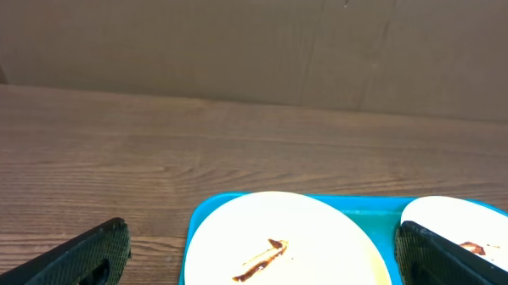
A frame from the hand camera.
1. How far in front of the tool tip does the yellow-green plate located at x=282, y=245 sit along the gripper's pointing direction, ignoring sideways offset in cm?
13.8
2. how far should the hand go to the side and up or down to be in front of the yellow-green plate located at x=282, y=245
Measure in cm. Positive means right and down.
(2.0, 15.8)
